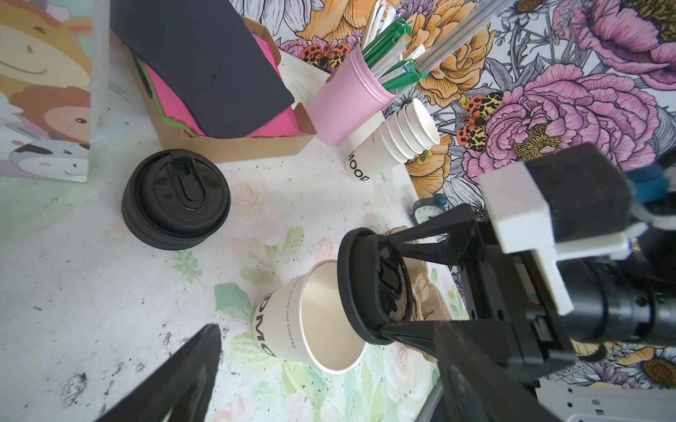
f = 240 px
What's the distance to pixel 114,291 from the camera position?
A. 19.5 cm
B. 42.8 cm
C. 93.9 cm

A.

What is the depth value of pixel 193,394?
A. 2.2 cm
B. 4.2 cm
C. 8.1 cm

C.

How far is pixel 224,132 from where the picture was taken?
A. 42.6 cm
B. 26.3 cm

B.

what's the gap in depth from pixel 464,397 to pixel 237,193
A. 14.3 cm
B. 22.1 cm

B.

How far from the camera would you say pixel 134,19 is?
A. 23.7 cm
B. 38.1 cm

A.

Where along the depth axis is pixel 230,222, counting from the camera?
A. 28.2 cm
B. 56.1 cm

A.

Please give distance of pixel 230,222 from pixel 193,394.
A. 21.8 cm
B. 35.2 cm

A.

What's the length of the vector from pixel 464,397 to pixel 114,291?
A. 48.0 cm
B. 13.1 cm
C. 25.1 cm

C.

